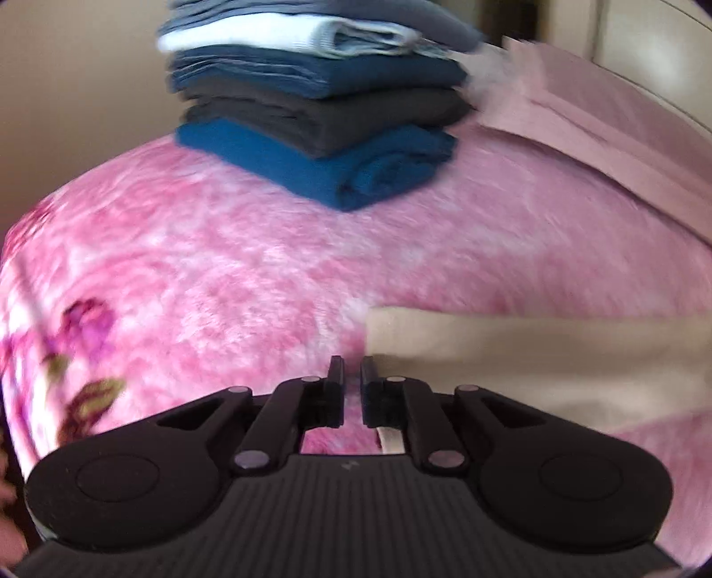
Looking at this photo, is pixel [232, 219] or pixel [491, 136] farther from where the picture was taken? Pixel [491, 136].
Looking at this photo, is pixel [200, 292] or pixel [511, 300] farther from where the picture was taken? Pixel [511, 300].
Looking at this photo, is pixel [531, 121] or pixel [292, 153] farther from where the picture was taken? Pixel [531, 121].
Quick one: depth of pixel [134, 263]? About 20.6 centimetres.
From pixel [134, 263], how far is pixel [200, 292]? About 6.8 centimetres.
Can you estimate how far pixel [531, 121] is from pixel [292, 153]? About 39.7 centimetres.
